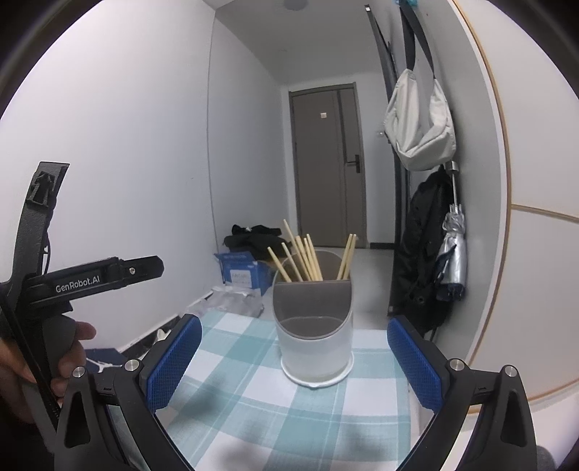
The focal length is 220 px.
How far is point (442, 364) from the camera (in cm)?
6.3
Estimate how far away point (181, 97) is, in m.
1.013
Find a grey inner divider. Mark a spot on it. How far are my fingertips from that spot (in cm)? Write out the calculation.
Where the fingertips would meet: at (298, 313), depth ≈ 12.9 cm
Grey inner divider: at (308, 309), depth ≈ 31.2 cm
Forward = object depth − fingertip depth = 31.2 − 12.9 = 18.3 cm
Right of the fingertips ≈ 1.6 cm
Down from the fingertips ≈ 4.6 cm
Distance = √(forward² + right² + down²) = √(18.3² + 1.6² + 4.6²) = 18.9 cm
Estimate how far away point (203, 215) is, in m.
1.356
